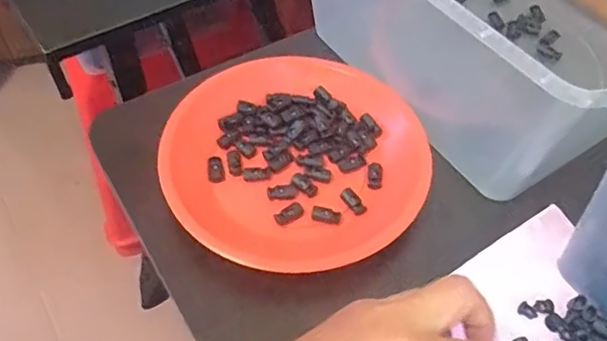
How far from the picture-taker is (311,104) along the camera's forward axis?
440 millimetres

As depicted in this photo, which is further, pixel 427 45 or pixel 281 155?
pixel 427 45

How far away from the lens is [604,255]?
0.319m

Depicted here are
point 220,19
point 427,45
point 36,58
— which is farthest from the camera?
point 36,58

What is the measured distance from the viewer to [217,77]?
430 mm

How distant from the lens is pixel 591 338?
326 mm

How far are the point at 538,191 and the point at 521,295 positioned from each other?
8.6 centimetres

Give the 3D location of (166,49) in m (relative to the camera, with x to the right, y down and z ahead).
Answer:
(-0.149, -0.131, 0.573)

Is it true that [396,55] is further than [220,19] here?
No

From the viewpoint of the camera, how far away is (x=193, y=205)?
364 mm

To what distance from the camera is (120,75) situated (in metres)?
0.570

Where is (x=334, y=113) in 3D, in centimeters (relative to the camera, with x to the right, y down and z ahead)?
(2.5, -4.7, 43.3)

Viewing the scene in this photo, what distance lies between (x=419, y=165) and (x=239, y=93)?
0.157 metres

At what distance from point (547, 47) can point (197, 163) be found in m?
0.351

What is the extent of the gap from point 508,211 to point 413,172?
83 mm

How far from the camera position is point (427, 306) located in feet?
0.878

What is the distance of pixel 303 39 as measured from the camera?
518mm

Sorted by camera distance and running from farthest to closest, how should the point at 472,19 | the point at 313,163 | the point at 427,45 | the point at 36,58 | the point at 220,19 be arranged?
the point at 36,58 → the point at 220,19 → the point at 427,45 → the point at 313,163 → the point at 472,19

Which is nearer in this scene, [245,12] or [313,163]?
[313,163]

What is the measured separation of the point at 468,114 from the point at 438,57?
2.30 inches

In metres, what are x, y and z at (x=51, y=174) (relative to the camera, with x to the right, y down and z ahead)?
(-0.642, 0.010, 1.342)

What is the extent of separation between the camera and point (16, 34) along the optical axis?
138.0 cm

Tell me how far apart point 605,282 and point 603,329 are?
0.031 m
